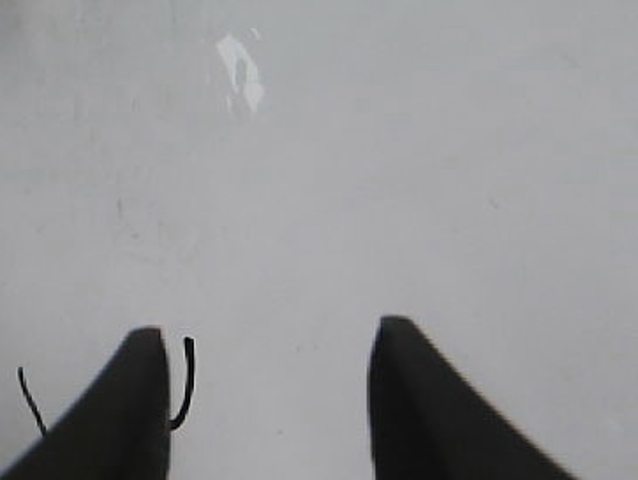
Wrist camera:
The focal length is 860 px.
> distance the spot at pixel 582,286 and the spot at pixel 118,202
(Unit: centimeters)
19 cm
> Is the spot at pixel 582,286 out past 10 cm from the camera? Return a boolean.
True
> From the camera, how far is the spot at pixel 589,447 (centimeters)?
30 cm
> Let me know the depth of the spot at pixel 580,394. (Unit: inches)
12 in
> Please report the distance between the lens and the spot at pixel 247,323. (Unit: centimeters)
34 cm
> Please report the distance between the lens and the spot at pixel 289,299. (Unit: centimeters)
34 cm
